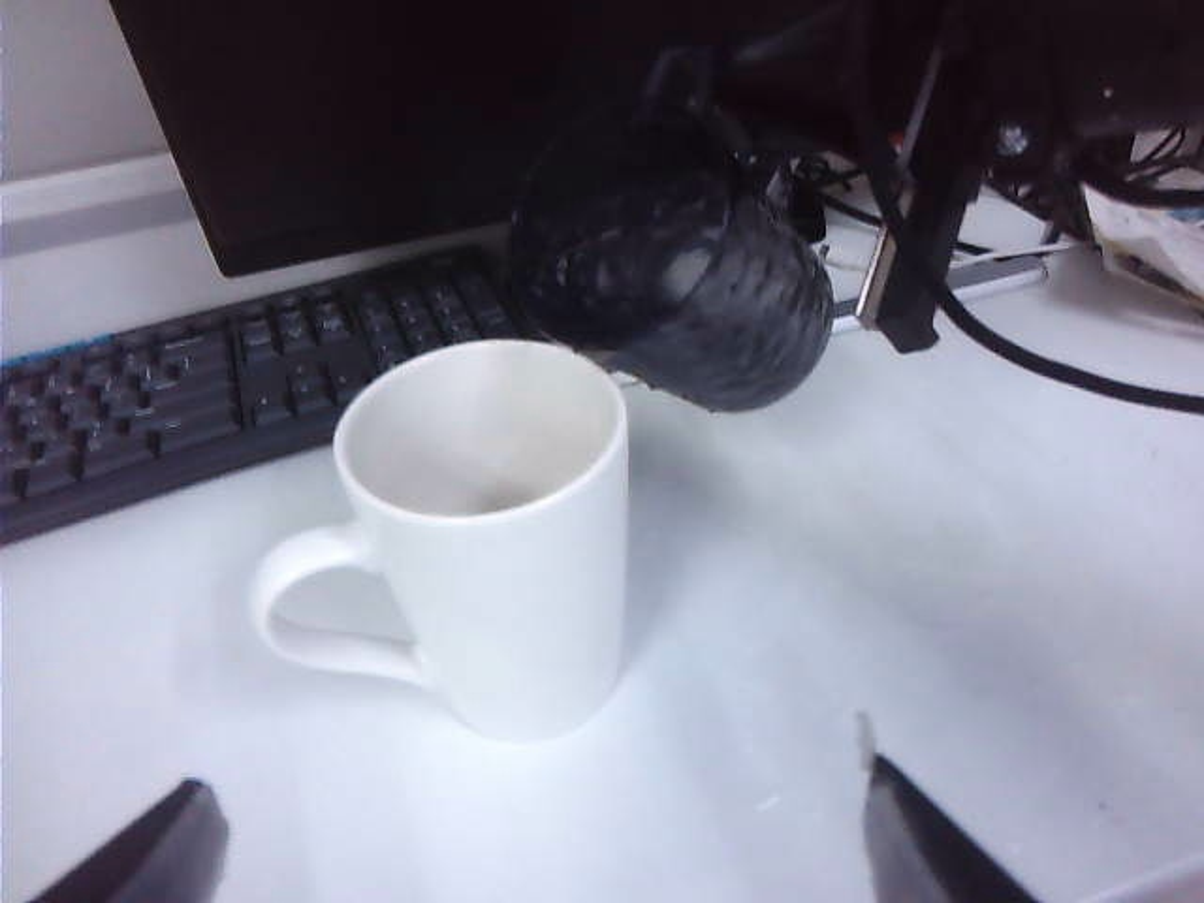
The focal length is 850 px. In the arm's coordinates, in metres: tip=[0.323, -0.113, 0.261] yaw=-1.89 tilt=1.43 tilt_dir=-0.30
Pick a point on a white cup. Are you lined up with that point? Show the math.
White cup: pixel (482, 452)
Going straight down, the gripper lands: below the picture
Gap right in the picture ~ -0.044 m
Gap up in the picture ~ 0.174 m
Picture right, in the arm's axes = (cos(yaw), sin(yaw)) = (cos(-1.89), sin(-1.89)) = (-0.314, -0.949)
Picture up, in the arm's axes = (-sin(yaw), cos(yaw)) = (0.949, -0.314)
Move = gap right * picture right + gap up * picture up = -0.044 * (-0.314, -0.949) + 0.174 * (0.949, -0.314) = (0.179, -0.013) m
Target = tip + move = (0.323, -0.113) + (0.179, -0.013) = (0.502, -0.126) m
Distance to move = sqrt(0.179**2 + (-0.013)**2) = 0.179 m
Lined up (within 0.02 m)? 0.179 >= 0.02, so no
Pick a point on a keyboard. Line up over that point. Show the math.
Keyboard: pixel (123, 418)
Going straight down, the gripper lands: below the picture
Gap right in the picture ~ -0.247 m
Gap up in the picture ~ 0.290 m
Picture right, in the arm's axes = (cos(yaw), sin(yaw)) = (cos(-1.89), sin(-1.89)) = (-0.314, -0.949)
Picture up, in the arm's axes = (-sin(yaw), cos(yaw)) = (0.949, -0.314)
Move = gap right * picture right + gap up * picture up = -0.247 * (-0.314, -0.949) + 0.290 * (0.949, -0.314) = (0.353, 0.143) m
Target = tip + move = (0.323, -0.113) + (0.353, 0.143) = (0.676, 0.030) m
Distance to move = sqrt(0.353**2 + 0.143**2) = 0.381 m
Lined up before moving (within 0.02 m)? 0.381 >= 0.02, so no
